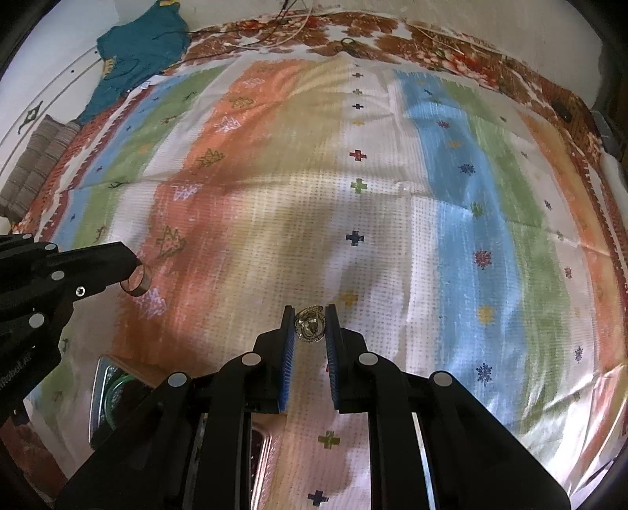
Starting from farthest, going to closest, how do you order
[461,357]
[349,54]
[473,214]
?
[349,54] → [473,214] → [461,357]

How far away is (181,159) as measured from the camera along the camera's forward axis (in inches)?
10.88

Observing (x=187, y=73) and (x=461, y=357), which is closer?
(x=461, y=357)

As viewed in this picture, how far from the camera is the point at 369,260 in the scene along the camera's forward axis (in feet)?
0.682

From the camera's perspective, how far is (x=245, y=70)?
38.1 centimetres

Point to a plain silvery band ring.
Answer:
(137, 281)

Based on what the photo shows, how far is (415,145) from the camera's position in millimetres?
266

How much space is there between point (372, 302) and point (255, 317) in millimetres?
98

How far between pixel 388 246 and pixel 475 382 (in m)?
0.152

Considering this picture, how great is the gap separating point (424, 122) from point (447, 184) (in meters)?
0.130

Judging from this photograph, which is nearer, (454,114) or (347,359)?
(347,359)

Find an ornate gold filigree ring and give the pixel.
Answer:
(309, 329)

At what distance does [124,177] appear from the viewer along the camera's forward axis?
0.877ft

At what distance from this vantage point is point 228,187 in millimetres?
240

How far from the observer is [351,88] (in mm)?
327

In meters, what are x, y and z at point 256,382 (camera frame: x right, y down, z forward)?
(-0.019, 0.041, 0.070)

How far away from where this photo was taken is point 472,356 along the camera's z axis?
168mm

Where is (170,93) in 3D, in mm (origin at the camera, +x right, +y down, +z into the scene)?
(-320, -366, 377)

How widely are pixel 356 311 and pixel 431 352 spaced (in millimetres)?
75

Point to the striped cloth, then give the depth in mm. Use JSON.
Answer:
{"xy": [392, 204], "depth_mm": 221}
